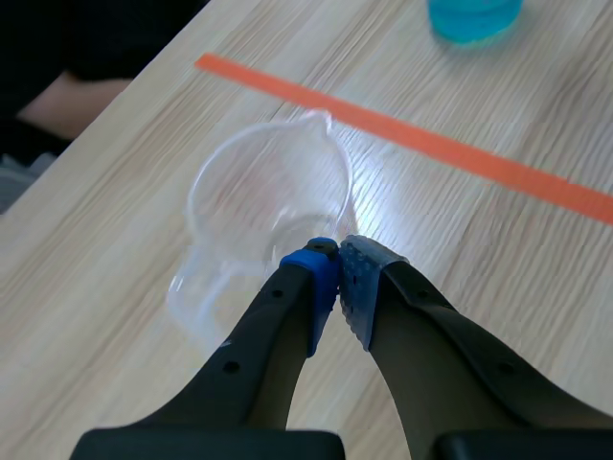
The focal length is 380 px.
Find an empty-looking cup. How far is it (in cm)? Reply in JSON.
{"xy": [271, 191], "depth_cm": 30.9}
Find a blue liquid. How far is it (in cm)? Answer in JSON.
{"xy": [463, 21], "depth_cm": 30.2}
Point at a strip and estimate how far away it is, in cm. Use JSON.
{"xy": [520, 177], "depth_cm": 25.9}
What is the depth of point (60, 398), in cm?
27.5
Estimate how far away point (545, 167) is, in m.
0.26
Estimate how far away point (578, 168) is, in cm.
25.1
